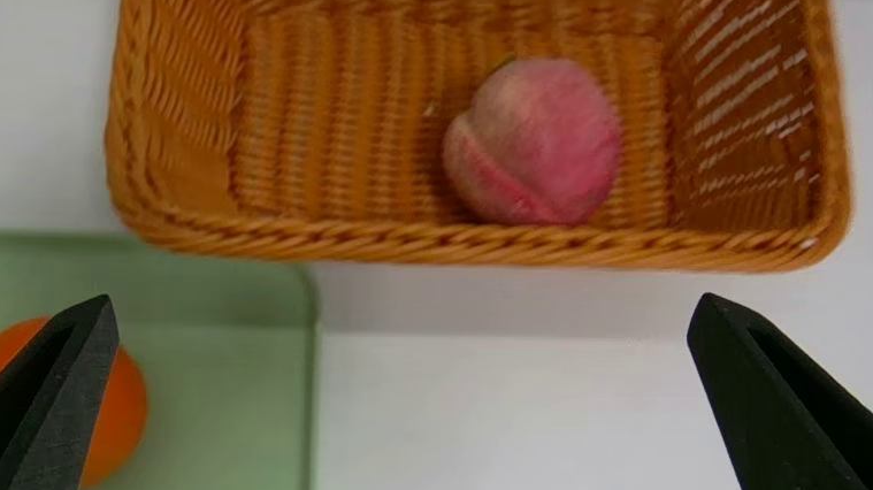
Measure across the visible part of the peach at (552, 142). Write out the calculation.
Actual span ≈ 7.5 cm
Edges: (442, 142), (622, 142)
Span in pixels = 622 - 442 = 180 px
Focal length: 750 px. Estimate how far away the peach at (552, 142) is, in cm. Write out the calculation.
Distance = focal length · actual span / span in pixels = 750 · 7.5 / 180 = 31.2 cm
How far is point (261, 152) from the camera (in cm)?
37.3
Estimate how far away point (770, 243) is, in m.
0.288
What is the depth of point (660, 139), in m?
0.380
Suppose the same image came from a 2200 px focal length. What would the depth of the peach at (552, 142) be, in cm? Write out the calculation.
Distance = focal length · actual span / span in pixels = 2200 · 7.5 / 180 = 91.7 cm
